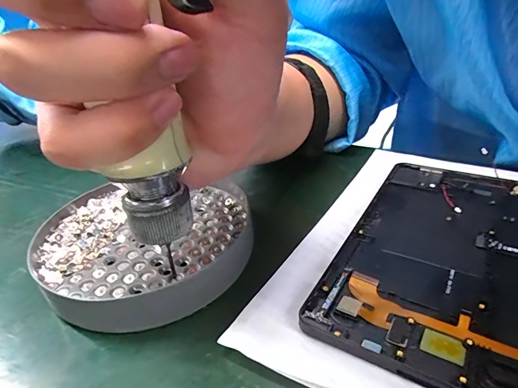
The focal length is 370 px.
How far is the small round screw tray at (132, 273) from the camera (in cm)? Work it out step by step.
Edges: (27, 257), (251, 254)
Real size ≈ 12.2 cm
Size in the image = √((251 - 27)² + (257 - 254)²) = 224 px
Distance from the camera = focal length × real size / size in the image = 370 × 12.2 / 224 = 20.2 cm
